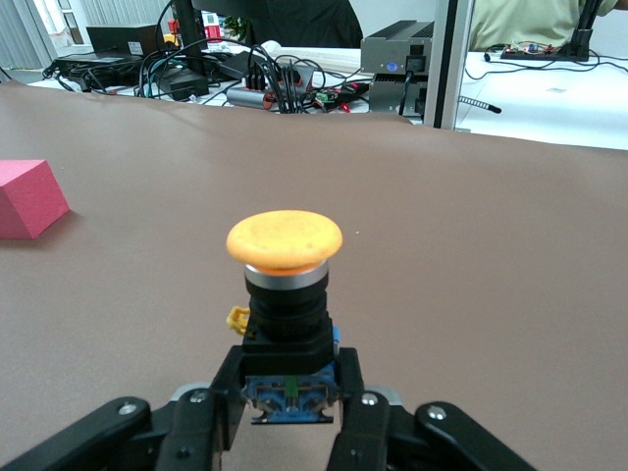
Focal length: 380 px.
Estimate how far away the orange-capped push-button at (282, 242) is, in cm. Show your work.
Physical span: about 3.6 cm
Endpoints: (227, 242), (341, 242)
Span in the image = 341 - 227 = 114 px
Distance = focal length * physical span / span in the image = 380 * 3.6 / 114 = 12.0 cm
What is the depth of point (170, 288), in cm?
30.3
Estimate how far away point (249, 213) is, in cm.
39.3
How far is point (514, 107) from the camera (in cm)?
65.8
